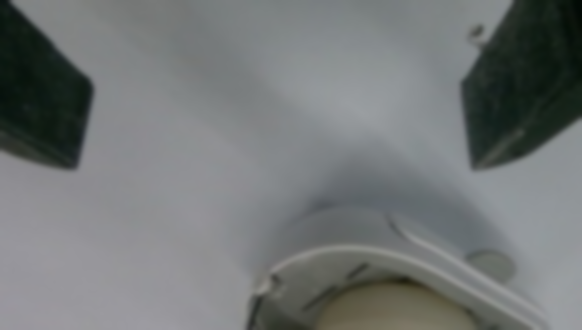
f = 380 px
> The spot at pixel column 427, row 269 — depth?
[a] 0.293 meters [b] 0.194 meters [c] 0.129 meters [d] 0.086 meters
[c]
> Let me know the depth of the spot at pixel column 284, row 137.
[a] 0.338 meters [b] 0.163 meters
[b]
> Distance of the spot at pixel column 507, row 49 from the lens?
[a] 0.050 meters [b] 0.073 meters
[b]
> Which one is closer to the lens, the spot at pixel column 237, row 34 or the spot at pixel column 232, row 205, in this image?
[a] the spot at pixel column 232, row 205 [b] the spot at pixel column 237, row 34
[b]
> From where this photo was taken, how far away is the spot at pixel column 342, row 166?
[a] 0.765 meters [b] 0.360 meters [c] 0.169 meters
[c]
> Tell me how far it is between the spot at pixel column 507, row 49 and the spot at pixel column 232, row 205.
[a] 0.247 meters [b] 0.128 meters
[b]
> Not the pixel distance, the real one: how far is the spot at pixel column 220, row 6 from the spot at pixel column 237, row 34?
0.011 meters
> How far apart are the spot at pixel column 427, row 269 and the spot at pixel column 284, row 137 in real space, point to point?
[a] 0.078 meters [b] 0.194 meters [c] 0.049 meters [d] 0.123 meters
[a]
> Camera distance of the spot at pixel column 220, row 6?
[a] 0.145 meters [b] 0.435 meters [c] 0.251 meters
[a]
